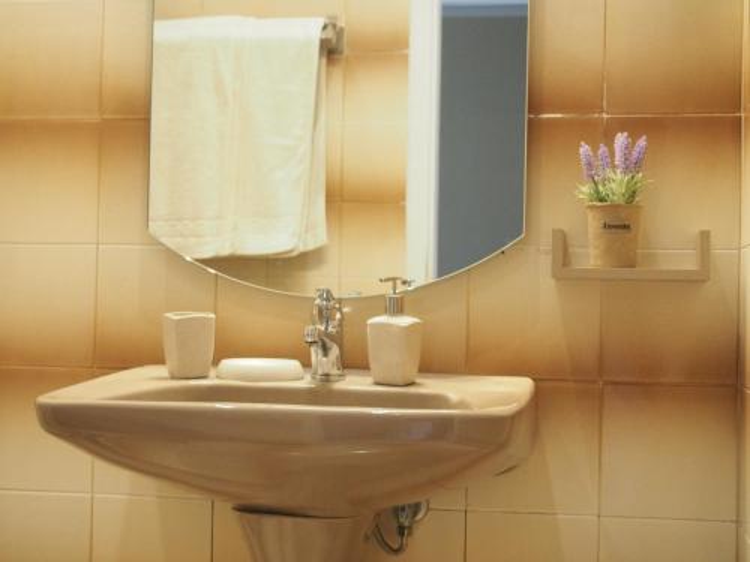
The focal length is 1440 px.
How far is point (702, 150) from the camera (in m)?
2.272
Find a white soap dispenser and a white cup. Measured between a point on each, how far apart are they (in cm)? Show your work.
White soap dispenser: pixel (393, 340), depth ≈ 213.5 cm
White cup: pixel (188, 343), depth ≈ 218.1 cm
Offset across the image ≈ 31.0 cm
Depth offset = 218.1 - 213.5 = 4.6 cm
Straight-line distance = √(offset across the image² + depth offset²) = √(31.0² + 4.6²) = 31.3 cm
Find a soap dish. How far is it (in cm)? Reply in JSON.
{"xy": [260, 369], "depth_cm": 217.3}
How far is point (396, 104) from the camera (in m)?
2.313
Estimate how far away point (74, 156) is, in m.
2.408
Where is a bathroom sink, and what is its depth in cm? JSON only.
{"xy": [302, 433], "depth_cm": 182.2}
